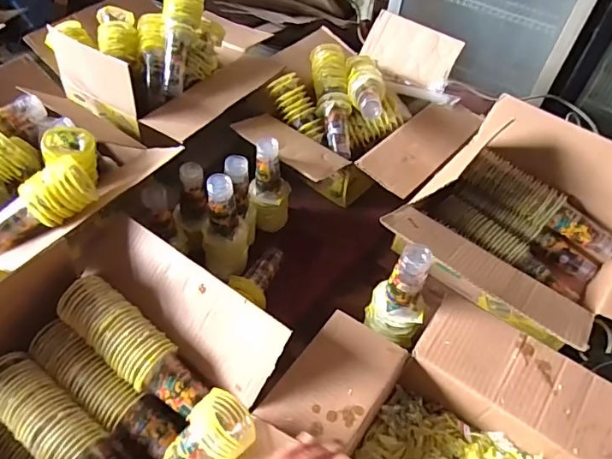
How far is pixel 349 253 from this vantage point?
930 millimetres

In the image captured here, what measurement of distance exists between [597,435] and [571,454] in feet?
0.15

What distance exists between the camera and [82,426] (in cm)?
58.2

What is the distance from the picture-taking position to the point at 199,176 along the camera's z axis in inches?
31.79

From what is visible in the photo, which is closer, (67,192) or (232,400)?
(232,400)

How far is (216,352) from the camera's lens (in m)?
0.64

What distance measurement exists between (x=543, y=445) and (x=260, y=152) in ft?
1.98

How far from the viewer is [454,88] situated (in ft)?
4.23

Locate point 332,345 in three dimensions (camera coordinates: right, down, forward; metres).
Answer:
(0.037, 0.165, 0.683)

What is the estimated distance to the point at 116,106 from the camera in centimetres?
90.5

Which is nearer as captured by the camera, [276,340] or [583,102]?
[276,340]

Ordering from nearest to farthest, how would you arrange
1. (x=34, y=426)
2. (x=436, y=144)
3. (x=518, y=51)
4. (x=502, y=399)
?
1. (x=34, y=426)
2. (x=502, y=399)
3. (x=436, y=144)
4. (x=518, y=51)

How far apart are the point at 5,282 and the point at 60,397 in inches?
6.46

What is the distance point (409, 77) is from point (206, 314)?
76.4cm

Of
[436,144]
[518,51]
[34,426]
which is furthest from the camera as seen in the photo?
[518,51]

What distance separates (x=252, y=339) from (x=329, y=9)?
1.01 metres

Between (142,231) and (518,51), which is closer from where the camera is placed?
(142,231)

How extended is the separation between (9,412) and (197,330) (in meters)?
0.25

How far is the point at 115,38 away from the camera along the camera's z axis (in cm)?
94.1

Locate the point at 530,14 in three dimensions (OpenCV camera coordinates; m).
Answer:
(0.588, -0.565, 1.300)

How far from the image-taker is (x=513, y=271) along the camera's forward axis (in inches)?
30.62

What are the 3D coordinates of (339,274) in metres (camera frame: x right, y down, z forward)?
(0.061, 0.084, 0.897)

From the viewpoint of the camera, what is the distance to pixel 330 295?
0.87 metres
